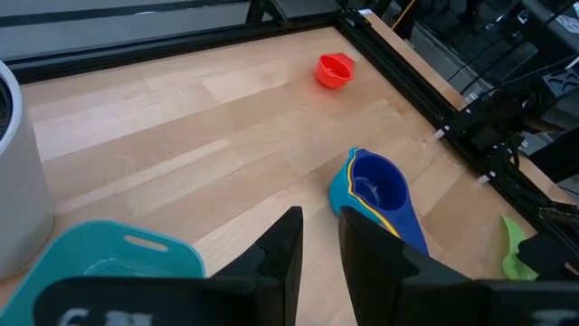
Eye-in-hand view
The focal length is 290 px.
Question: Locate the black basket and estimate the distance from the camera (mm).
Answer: Not in this picture

